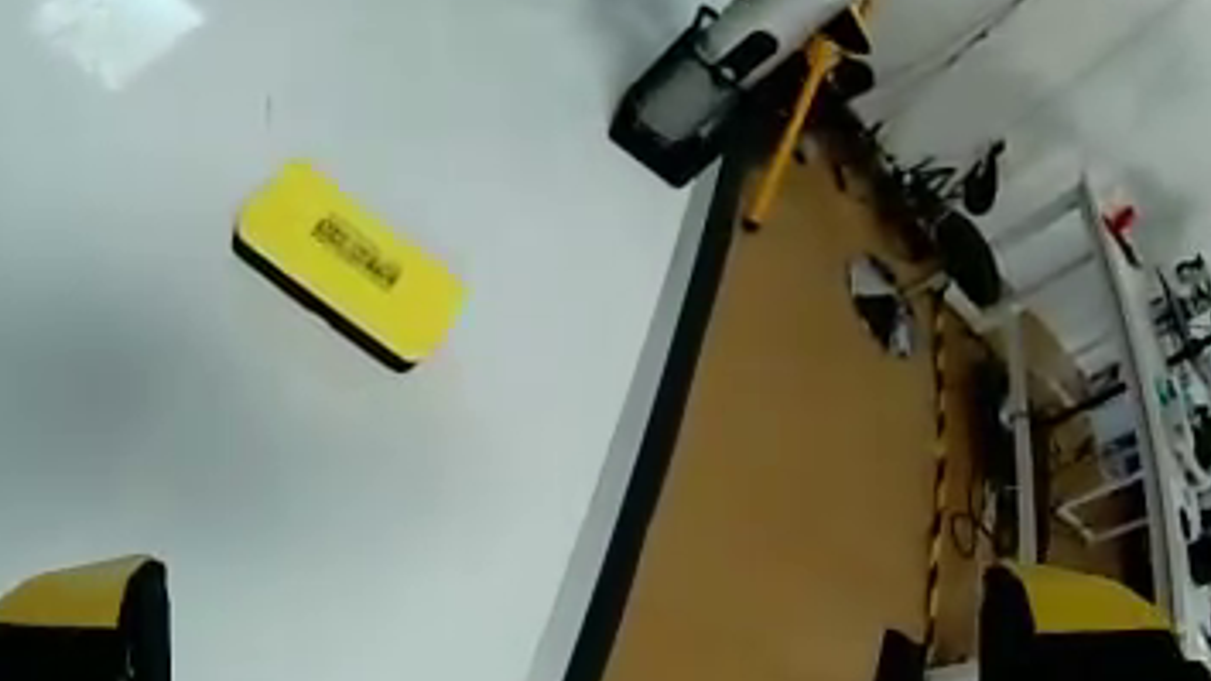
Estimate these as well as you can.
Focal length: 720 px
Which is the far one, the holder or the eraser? the holder
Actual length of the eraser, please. about 112 mm
